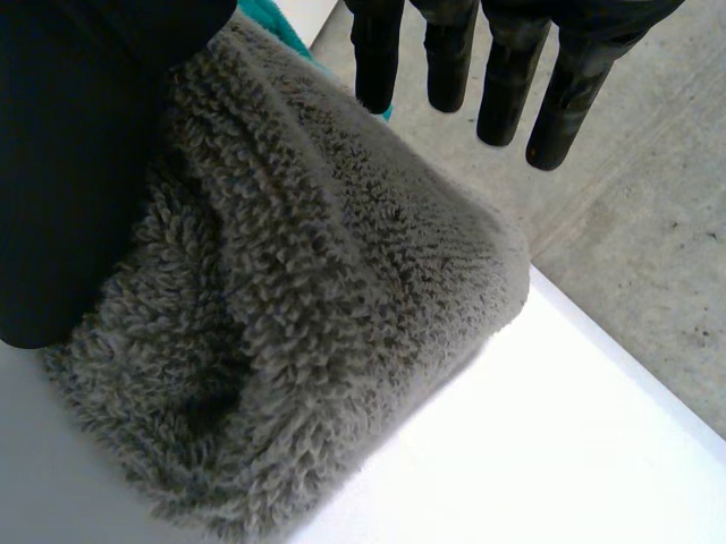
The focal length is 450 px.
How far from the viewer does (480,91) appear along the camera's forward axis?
0.68 metres

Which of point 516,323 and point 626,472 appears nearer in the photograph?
point 626,472

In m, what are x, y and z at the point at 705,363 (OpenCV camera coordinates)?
(0.415, 0.114, 0.530)

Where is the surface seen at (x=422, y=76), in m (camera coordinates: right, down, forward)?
(0.105, -0.317, 0.735)

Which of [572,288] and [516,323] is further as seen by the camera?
[572,288]

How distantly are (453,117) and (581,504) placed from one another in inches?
24.77

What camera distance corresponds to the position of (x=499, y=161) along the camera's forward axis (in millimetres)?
666

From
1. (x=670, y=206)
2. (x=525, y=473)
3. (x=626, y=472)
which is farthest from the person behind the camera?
(x=670, y=206)

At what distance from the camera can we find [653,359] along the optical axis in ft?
1.83

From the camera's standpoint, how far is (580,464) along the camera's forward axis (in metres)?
0.20

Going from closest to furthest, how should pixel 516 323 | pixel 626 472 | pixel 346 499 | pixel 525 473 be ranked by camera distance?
pixel 346 499, pixel 525 473, pixel 626 472, pixel 516 323

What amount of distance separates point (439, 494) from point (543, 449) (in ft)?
0.28

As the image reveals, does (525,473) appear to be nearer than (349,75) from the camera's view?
Yes

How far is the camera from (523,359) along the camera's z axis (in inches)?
10.40

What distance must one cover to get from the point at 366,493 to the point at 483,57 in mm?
706

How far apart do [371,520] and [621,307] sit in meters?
0.58

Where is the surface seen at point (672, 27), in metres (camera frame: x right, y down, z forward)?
(0.389, -0.299, 0.549)

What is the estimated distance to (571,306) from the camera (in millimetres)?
556

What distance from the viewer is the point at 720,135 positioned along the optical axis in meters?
0.52

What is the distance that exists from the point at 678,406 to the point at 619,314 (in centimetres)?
12.7

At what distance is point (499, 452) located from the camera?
0.17 meters

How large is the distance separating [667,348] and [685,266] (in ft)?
0.34

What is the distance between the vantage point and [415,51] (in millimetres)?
742
